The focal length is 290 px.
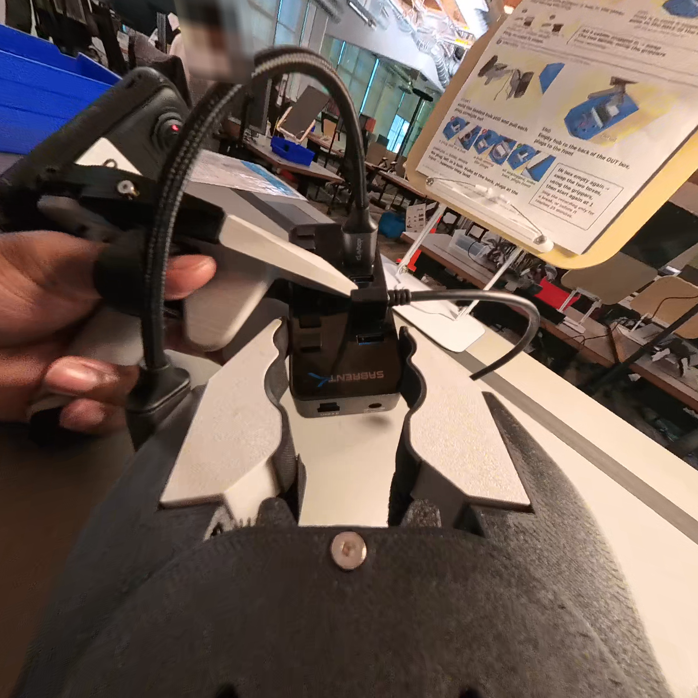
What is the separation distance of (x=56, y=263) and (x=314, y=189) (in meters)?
5.36

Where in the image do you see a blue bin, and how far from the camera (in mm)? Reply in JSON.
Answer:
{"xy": [38, 94], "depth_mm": 339}

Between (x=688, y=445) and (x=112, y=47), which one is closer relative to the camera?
(x=688, y=445)

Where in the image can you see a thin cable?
(478, 295)

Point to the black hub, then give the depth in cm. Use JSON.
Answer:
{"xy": [340, 374], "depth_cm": 12.5}

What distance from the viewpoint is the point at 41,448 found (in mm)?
150

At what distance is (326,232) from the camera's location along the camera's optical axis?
15.7 cm

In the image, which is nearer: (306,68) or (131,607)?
(131,607)

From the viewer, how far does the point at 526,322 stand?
147.6 cm

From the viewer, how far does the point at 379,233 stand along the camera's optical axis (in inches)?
172.96

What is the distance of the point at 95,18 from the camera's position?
2495 mm

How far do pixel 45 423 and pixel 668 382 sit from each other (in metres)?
1.80

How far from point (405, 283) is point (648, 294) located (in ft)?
6.04

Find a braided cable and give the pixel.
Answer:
(351, 151)

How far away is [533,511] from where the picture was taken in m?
0.06

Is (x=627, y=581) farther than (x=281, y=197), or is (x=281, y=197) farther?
(x=281, y=197)

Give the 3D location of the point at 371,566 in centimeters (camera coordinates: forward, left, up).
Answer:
(4.9, -0.4, -3.6)

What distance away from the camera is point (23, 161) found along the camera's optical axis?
0.15 metres

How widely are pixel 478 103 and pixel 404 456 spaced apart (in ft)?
1.81

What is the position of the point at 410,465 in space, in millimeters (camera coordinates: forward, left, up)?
(72, -15, -29)

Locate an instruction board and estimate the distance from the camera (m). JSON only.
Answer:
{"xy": [547, 113], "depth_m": 0.384}

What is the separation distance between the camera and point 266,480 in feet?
0.22
